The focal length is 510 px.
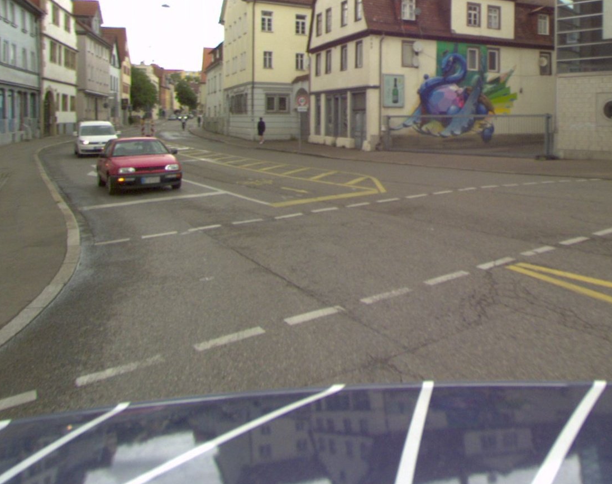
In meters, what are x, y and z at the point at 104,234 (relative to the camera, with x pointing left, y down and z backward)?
(3.25, -0.22, -9.88)

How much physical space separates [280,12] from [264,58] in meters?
3.88

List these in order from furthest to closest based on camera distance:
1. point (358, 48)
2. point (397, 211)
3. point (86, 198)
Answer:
point (358, 48) → point (86, 198) → point (397, 211)

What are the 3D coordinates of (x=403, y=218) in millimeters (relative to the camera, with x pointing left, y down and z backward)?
(-1744, -374, -8972)

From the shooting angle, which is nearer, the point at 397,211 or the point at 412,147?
the point at 397,211

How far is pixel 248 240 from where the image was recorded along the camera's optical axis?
328 inches

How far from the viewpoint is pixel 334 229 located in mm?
8559

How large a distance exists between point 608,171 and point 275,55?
97.5ft

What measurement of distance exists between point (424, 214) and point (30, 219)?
7478mm

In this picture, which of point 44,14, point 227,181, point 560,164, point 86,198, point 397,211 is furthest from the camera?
point 44,14

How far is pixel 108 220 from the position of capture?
11518 mm

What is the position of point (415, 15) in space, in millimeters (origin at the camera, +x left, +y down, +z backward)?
(-5950, -12393, -26121)

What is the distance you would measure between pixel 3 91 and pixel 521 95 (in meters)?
31.7

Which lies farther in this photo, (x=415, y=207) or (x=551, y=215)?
(x=415, y=207)

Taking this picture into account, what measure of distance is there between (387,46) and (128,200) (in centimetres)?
1818

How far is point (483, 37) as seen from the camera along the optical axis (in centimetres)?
2813

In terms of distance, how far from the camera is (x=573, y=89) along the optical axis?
1882 cm

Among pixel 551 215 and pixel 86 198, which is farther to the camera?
pixel 86 198

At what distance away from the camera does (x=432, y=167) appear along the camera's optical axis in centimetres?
2026

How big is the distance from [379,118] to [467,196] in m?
17.7

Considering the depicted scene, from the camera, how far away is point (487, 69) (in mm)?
28647

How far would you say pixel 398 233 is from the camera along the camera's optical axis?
25.7ft

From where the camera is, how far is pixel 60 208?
496 inches
